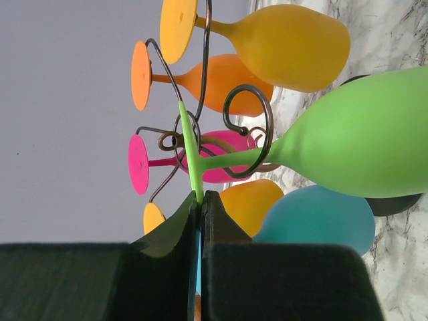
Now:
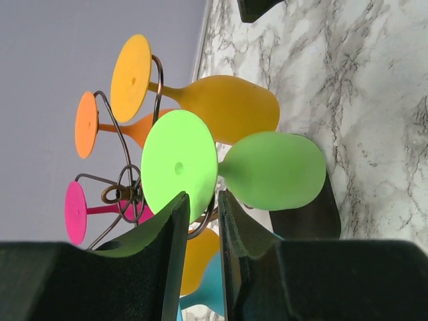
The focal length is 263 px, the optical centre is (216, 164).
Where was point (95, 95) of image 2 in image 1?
[146, 44]
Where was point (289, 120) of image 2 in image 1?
[361, 59]
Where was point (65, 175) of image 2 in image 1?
[130, 133]
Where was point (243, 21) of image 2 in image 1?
out of view
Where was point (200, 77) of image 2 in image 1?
hidden
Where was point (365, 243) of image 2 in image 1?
on the gripper
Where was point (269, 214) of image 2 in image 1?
hidden
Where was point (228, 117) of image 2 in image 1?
[287, 52]
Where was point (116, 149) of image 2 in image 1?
[174, 106]
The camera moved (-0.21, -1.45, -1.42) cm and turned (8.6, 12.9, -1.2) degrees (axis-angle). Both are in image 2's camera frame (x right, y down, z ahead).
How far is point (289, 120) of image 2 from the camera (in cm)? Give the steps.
Same point in image 1: (361, 59)
Lens distortion: small
Without the rotation = (361, 59) rotated by (-8.6, -12.9, 1.2) degrees = (288, 112)
Shift in y = 112 - 120 = -8 px, too small to triangulate
Depth by eye ≈ 49.5 cm
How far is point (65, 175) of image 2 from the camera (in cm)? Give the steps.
Same point in image 1: (130, 133)
Lens distortion: small
Without the rotation = (130, 133) rotated by (-8.6, -12.9, 1.2) degrees = (59, 169)
Shift in x = 59 - 65 = -6 px, too small to triangulate
Depth by eye ≈ 56.7 cm
